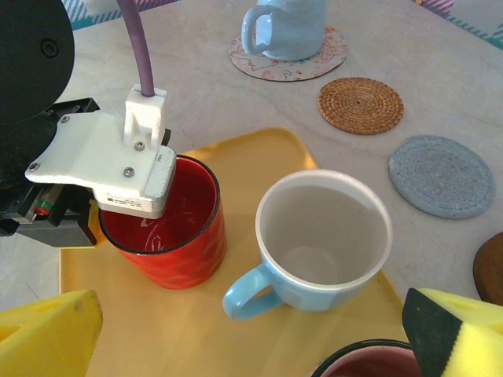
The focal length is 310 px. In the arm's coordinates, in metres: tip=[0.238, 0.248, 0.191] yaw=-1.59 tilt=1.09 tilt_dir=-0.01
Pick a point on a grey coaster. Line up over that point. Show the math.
Grey coaster: pixel (437, 174)
Going straight down, the gripper lands at: (255, 370)
Gap right in the picture ≈ 0.196 m
Gap up in the picture ≈ 0.179 m
Picture right, in the arm's axes = (cos(yaw), sin(yaw)) = (cos(-1.59), sin(-1.59)) = (-0.019, -1.000)
Picture up, in the arm's axes = (-sin(yaw), cos(yaw)) = (1.000, -0.019)
Move = gap right · picture right + gap up · picture up = 0.196 · (-0.019, -1.000) + 0.179 · (1.000, -0.019) = (0.175, -0.199) m
Target = tip + move = (0.238, 0.248) + (0.175, -0.199) = (0.413, 0.049) m
Distance to move = √(0.175² + (-0.199)²) = 0.265 m
Lined up already (within 0.02 m)? 0.265 ≥ 0.02, so no
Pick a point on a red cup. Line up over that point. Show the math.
Red cup: pixel (177, 247)
Going straight down, the gripper lands at: (255, 370)
Gap right in the picture ≈ -0.048 m
Gap up in the picture ≈ 0.061 m
Picture right, in the arm's axes = (cos(yaw), sin(yaw)) = (cos(-1.59), sin(-1.59)) = (-0.019, -1.000)
Picture up, in the arm's axes = (-sin(yaw), cos(yaw)) = (1.000, -0.019)
Move = gap right · picture right + gap up · picture up = -0.048 · (-0.019, -1.000) + 0.061 · (1.000, -0.019) = (0.062, 0.047) m
Target = tip + move = (0.238, 0.248) + (0.062, 0.047) = (0.300, 0.295) m
Distance to move = √(0.062² + 0.047²) = 0.078 m
Lined up already (within 0.02 m)? 0.078 ≥ 0.02, so no
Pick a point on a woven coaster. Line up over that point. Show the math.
Woven coaster: pixel (358, 105)
Going straight down, the gripper lands at: (255, 370)
Gap right in the picture ≈ 0.136 m
Gap up in the picture ≈ 0.293 m
Picture right, in the arm's axes = (cos(yaw), sin(yaw)) = (cos(-1.59), sin(-1.59)) = (-0.019, -1.000)
Picture up, in the arm's axes = (-sin(yaw), cos(yaw)) = (1.000, -0.019)
Move = gap right · picture right + gap up · picture up = 0.136 · (-0.019, -1.000) + 0.293 · (1.000, -0.019) = (0.290, -0.142) m
Target = tip + move = (0.238, 0.248) + (0.290, -0.142) = (0.528, 0.106) m
Distance to move = √(0.290² + (-0.142)²) = 0.323 m
Lined up already (within 0.02 m)? 0.323 ≥ 0.02, so no
